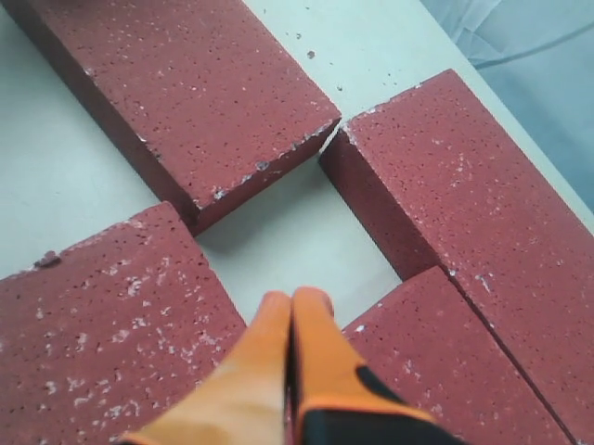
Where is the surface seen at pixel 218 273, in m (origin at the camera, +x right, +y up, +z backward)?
(-0.048, -0.044, -0.285)

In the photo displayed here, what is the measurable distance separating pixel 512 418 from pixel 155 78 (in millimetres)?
275

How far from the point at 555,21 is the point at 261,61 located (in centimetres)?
25.6

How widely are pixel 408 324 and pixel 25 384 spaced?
0.185m

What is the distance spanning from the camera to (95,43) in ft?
0.882

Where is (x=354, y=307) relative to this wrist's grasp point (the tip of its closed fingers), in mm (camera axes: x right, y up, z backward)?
(38, -36, -180)

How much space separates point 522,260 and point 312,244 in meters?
0.134

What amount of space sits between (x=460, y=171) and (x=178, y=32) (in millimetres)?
203

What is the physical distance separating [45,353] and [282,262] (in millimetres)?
144

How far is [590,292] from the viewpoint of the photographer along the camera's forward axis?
0.295 m

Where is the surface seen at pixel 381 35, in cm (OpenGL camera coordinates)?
(7.7, 15.0, -41.2)

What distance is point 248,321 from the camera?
27.8 cm

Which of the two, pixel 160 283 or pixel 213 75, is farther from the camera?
pixel 213 75

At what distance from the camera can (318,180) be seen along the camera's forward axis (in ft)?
1.092

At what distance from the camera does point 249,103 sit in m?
0.280

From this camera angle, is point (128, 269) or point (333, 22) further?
point (333, 22)

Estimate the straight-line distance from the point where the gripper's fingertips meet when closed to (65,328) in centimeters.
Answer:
13.2

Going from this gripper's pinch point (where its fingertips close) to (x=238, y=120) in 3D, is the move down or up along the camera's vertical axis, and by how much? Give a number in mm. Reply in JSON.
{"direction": "up", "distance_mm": 81}

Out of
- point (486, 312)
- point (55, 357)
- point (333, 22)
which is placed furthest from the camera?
point (333, 22)

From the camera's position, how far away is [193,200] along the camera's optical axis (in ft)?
0.808

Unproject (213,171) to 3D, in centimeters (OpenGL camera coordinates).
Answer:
(-4.7, 1.8, -25.6)

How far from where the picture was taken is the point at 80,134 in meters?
0.297

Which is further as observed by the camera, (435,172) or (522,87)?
(522,87)

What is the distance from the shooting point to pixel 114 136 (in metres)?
0.288

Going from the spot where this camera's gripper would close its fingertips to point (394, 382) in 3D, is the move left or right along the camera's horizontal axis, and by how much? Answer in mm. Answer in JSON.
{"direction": "right", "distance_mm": 51}

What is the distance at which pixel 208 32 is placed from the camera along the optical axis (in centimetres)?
29.3

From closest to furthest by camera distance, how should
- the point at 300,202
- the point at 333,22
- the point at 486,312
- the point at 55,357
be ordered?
1. the point at 55,357
2. the point at 486,312
3. the point at 300,202
4. the point at 333,22
